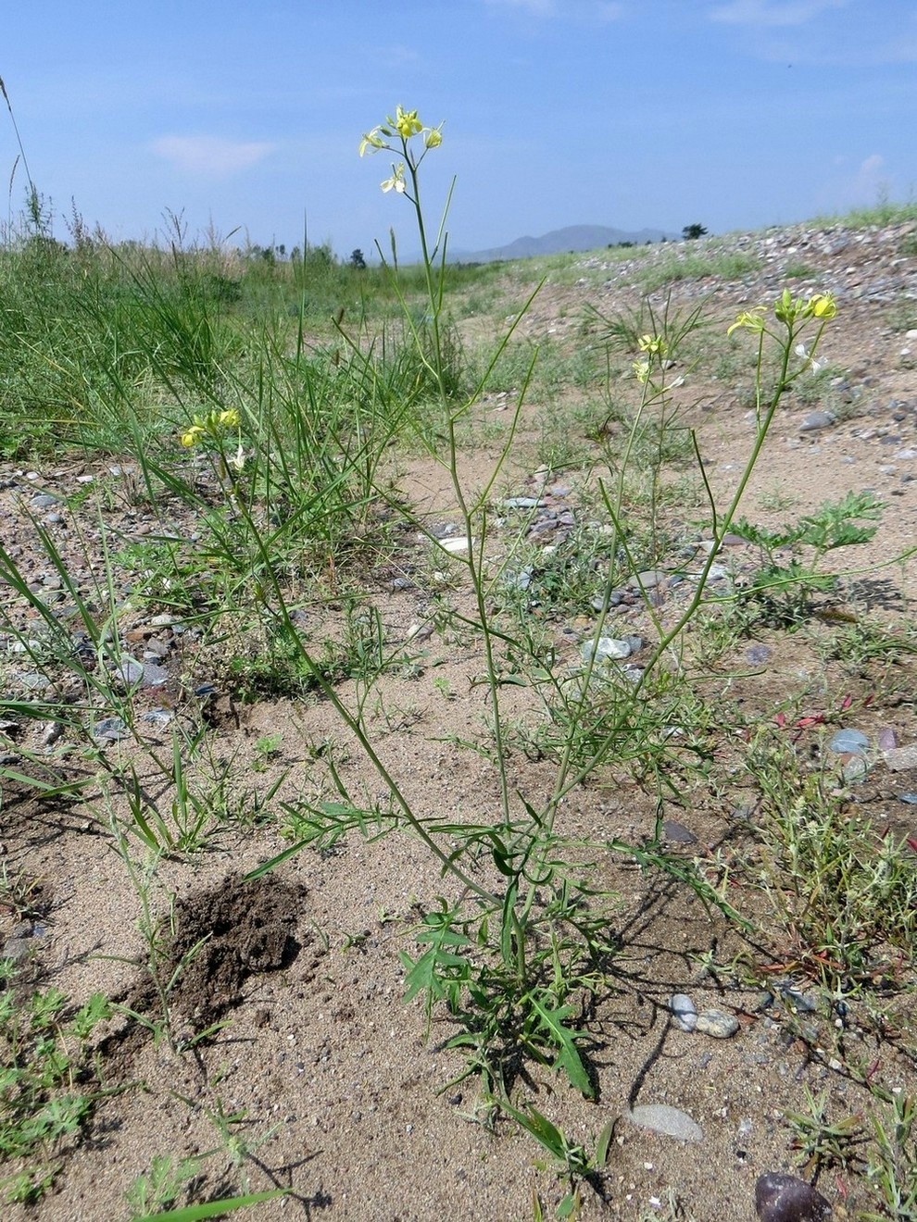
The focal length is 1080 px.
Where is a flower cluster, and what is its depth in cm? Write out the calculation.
Location: (787, 312)
Opposite edges: (726, 331), (835, 302)
Size in the image = sqrt((835 - 726)^2 + (331 - 302)^2) = 113 px
Real size: about 5.3 cm
Distance = focal length * real size / size in the image = 1080 * 5.3 / 113 = 50.7 cm
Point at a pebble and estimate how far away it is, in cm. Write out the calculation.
Location: (665, 1121)
Opposite edges: (625, 1112), (703, 1134)
Size in the image = sqrt((703 - 625)^2 + (1134 - 1112)^2) = 81 px
Real size: about 4.3 cm
Distance = focal length * real size / size in the image = 1080 * 4.3 / 81 = 57.3 cm
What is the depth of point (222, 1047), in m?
0.631
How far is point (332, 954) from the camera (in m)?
0.682
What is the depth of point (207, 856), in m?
0.761
